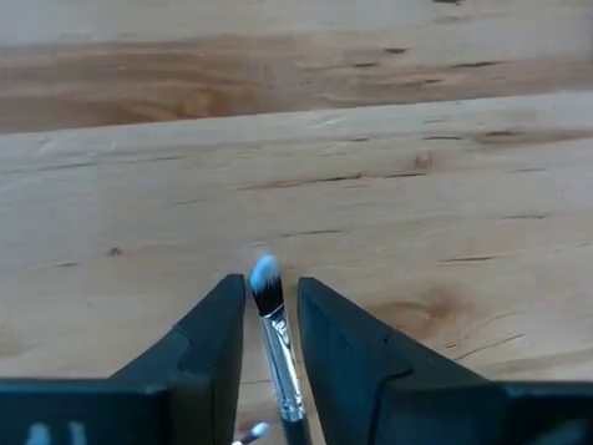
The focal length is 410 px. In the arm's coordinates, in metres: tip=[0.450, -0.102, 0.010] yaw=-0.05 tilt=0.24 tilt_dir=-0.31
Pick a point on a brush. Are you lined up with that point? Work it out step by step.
Brush: at (273, 337)
Spot straight below the gripper: (276, 298)
Gap right in the image ≈ -0.004 m
Gap up in the image ≈ -0.007 m
Image right, in the arm's axes = (cos(yaw), sin(yaw)) = (cos(-0.05), sin(-0.05)) = (0.999, -0.050)
Image up, in the arm's axes = (-sin(yaw), cos(yaw)) = (0.050, 0.999)
Move = gap right · image right + gap up · image up = -0.004 · (0.999, -0.050) + (-0.007) · (0.050, 0.999) = (-0.004, -0.007) m
Target = tip + move = (0.450, -0.102) + (-0.004, -0.007) = (0.446, -0.109) m
Distance to move = √((-0.004)² + (-0.007)²) = 0.008 m
Lined up (within 0.02 m)? 0.008 < 0.02, so yes
